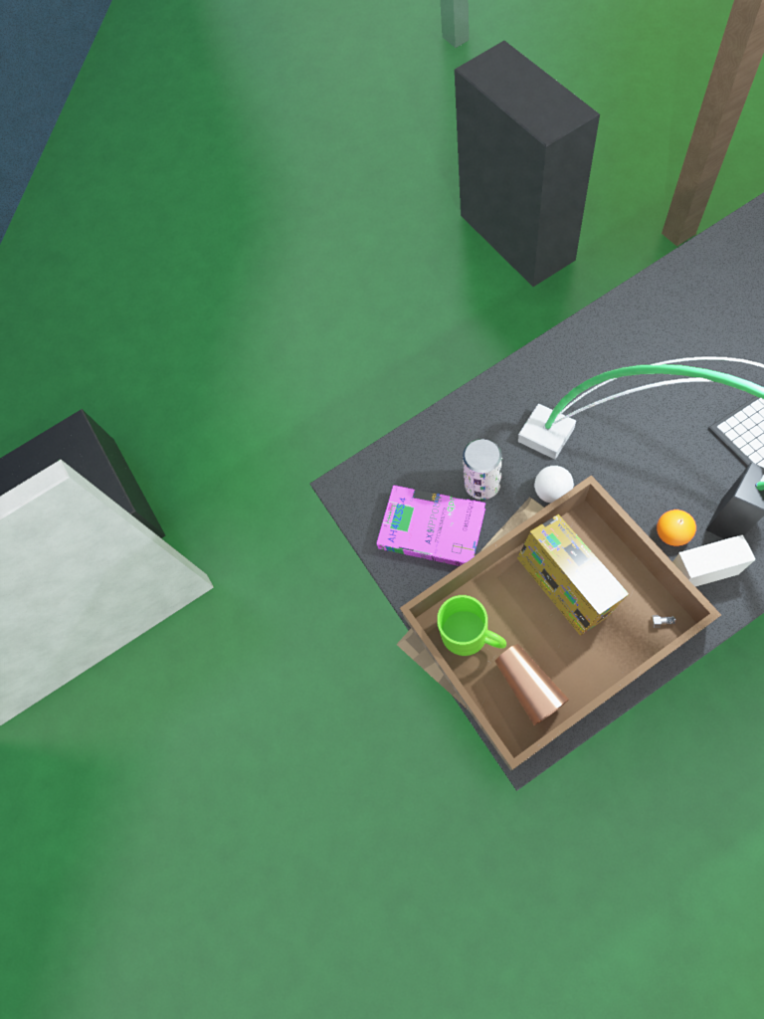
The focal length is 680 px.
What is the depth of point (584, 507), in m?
1.22
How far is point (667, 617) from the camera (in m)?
1.12
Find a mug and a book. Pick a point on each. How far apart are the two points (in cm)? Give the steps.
Mug: pixel (466, 626), depth ~ 116.2 cm
Book: pixel (431, 525), depth ~ 122.2 cm
Gap in the image plane ~ 18.0 cm
Depth gap = 122.2 - 116.2 = 6.0 cm
Distance = sqrt(gap in the image plane**2 + depth gap**2) = sqrt(18.0**2 + 6.0**2) = 19.0 cm
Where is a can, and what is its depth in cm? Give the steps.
Pixel: (481, 468)
Edge pixels: (464, 469), (500, 469)
Size in pixels = 500 - 464 = 36 px
True size ~ 6.2 cm
Depth = focal length * true size / size in pixels = 680 * 6.2 / 36 = 117.1 cm
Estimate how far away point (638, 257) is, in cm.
251.8
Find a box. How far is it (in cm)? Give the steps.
Pixel: (570, 574)
Edge pixels: (534, 529), (606, 617)
Size in pixels = sqrt((606 - 534)**2 + (617 - 529)**2) = 114 px
True size ~ 17.5 cm
Depth = focal length * true size / size in pixels = 680 * 17.5 / 114 = 104.4 cm
